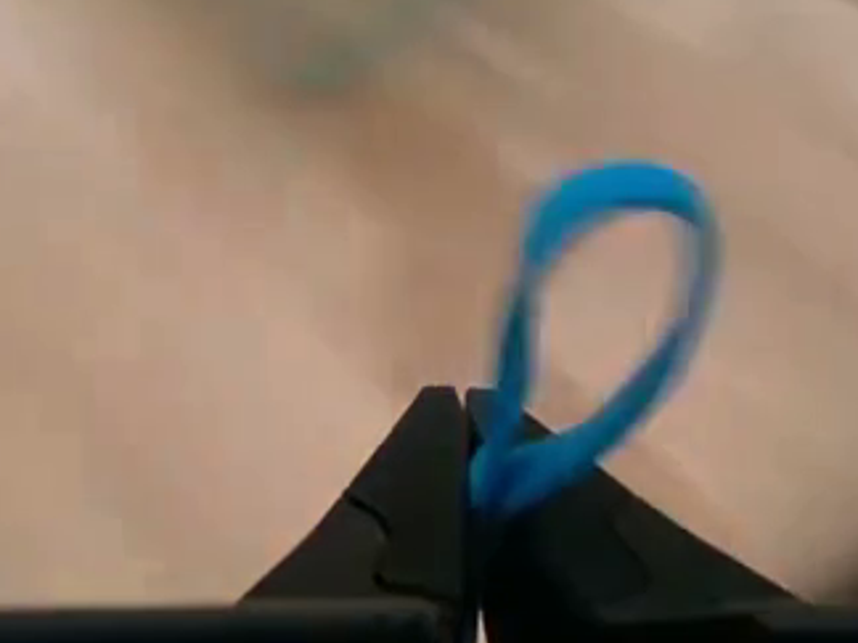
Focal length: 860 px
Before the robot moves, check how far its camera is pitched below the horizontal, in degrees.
64
